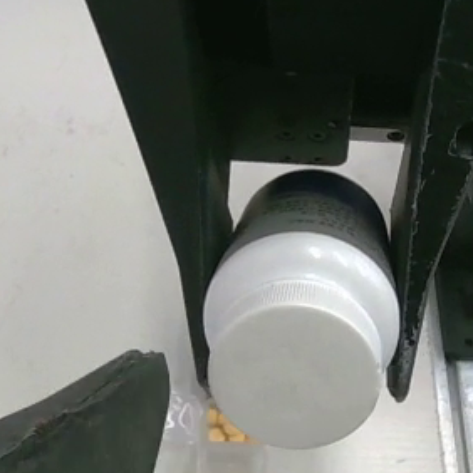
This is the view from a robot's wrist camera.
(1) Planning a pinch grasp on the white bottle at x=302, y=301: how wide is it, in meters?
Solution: 0.048 meters
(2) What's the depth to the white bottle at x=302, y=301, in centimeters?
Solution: 14.2 centimeters
